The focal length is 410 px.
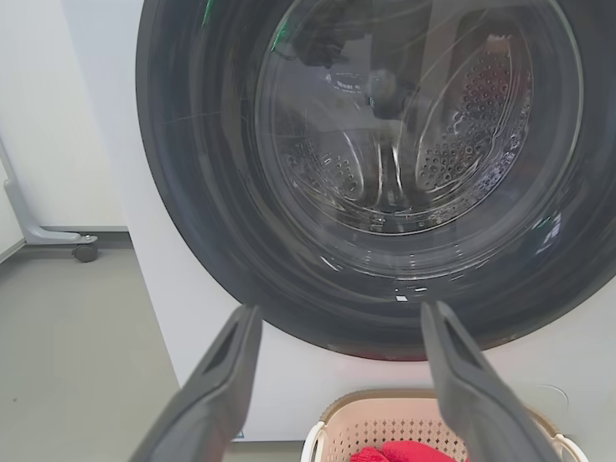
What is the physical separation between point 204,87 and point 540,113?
11.25 inches

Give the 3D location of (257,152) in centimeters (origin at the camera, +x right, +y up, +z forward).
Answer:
(-4.4, 6.9, 37.1)

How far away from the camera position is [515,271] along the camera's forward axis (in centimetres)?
36.6

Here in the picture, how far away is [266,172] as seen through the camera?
1.253 ft

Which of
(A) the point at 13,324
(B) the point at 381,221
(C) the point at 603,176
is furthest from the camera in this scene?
(A) the point at 13,324

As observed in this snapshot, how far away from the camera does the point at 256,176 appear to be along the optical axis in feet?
1.24

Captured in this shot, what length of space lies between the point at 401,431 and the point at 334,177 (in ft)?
1.02

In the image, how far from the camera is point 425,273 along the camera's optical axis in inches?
16.09

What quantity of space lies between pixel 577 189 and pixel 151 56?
14.06 inches

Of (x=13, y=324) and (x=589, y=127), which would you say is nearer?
(x=589, y=127)

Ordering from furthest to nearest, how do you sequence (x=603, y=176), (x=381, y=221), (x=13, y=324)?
(x=13, y=324), (x=381, y=221), (x=603, y=176)

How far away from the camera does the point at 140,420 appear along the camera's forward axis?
0.61m

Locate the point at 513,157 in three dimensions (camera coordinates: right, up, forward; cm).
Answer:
(19.6, 7.0, 38.2)

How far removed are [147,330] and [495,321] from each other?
0.65 m

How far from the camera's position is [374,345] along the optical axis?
402 mm

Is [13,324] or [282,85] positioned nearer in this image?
[282,85]

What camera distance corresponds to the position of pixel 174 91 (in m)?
0.32

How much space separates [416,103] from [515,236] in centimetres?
15.6

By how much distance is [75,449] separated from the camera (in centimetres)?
57.9

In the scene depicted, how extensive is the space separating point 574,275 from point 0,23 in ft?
3.89

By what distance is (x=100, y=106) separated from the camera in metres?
0.36

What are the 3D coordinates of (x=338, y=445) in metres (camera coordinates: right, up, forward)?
(0.035, -0.247, 0.464)

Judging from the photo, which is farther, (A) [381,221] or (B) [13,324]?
(B) [13,324]
